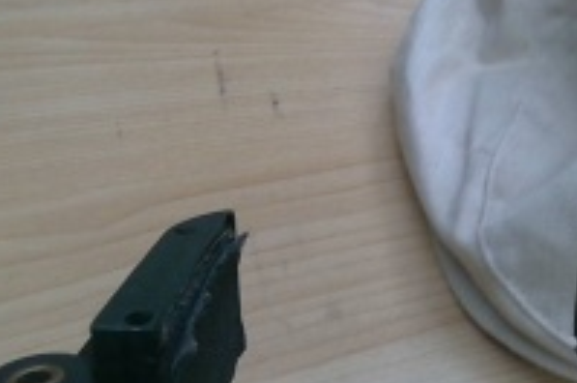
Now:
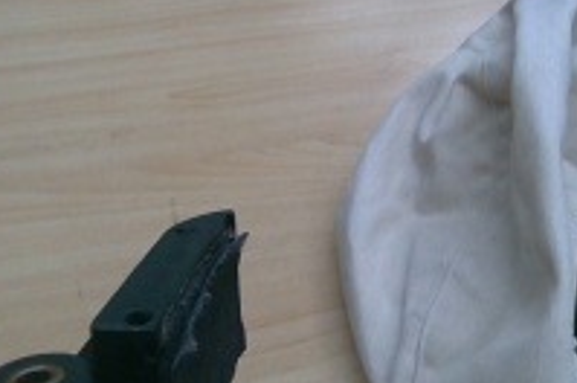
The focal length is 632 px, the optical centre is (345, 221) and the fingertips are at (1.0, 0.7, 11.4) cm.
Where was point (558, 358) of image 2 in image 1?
out of view
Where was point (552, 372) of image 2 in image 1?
out of view
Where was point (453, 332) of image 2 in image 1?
[526, 164]
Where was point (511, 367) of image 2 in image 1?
out of view
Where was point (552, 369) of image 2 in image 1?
out of view
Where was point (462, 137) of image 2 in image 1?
out of view
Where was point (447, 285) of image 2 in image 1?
[518, 122]
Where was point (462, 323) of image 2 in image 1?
[535, 156]
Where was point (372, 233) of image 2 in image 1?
[432, 79]
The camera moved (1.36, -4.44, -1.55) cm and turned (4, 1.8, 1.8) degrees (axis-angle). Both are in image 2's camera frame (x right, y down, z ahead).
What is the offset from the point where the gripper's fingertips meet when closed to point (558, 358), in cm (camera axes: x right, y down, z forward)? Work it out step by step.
In image 1: out of view, so can't triangulate
Estimated depth: about 18.0 cm
Right of the camera = (x - centre x) * depth / focal length = (558 - 345) * 18.0 / 632 = 6.1 cm
Down from the camera = (y - centre y) * depth / focal length = (358 - 221) * 18.0 / 632 = 3.9 cm
Offset = (right, down, depth) - fingertips = (6.1, 3.9, 18.0) - (1.0, 0.7, 11.4) = (5.1, 3.2, 6.6) cm
Would the fingertips close on that exact spot? no
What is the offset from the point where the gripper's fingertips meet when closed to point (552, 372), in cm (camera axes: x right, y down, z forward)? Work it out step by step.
In image 1: out of view, so can't triangulate
Estimated depth: about 17.9 cm
Right of the camera = (x - centre x) * depth / focal length = (552 - 345) * 17.9 / 632 = 5.9 cm
Down from the camera = (y - centre y) * depth / focal length = (372 - 221) * 17.9 / 632 = 4.3 cm
Offset = (right, down, depth) - fingertips = (5.9, 4.3, 17.9) - (1.0, 0.7, 11.4) = (4.9, 3.6, 6.5) cm
Would the fingertips close on that exact spot? no
